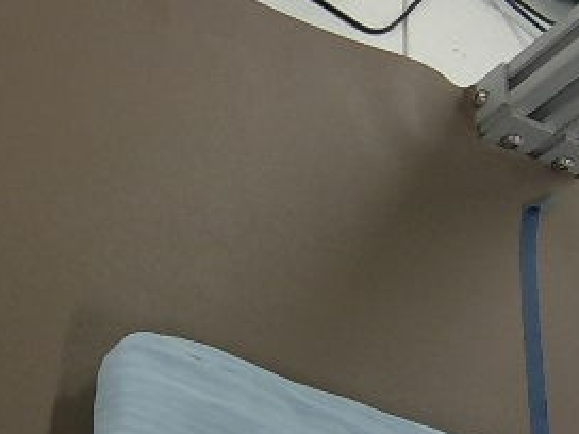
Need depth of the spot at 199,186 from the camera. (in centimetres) Around 40.2 centimetres.
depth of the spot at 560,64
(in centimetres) Around 46.4 centimetres.
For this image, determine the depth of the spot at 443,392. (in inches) Around 16.6 inches.
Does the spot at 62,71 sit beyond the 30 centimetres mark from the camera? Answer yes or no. Yes.
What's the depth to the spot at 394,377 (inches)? Around 16.2 inches.
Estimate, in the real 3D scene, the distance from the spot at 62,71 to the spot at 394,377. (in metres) Around 0.183 metres.
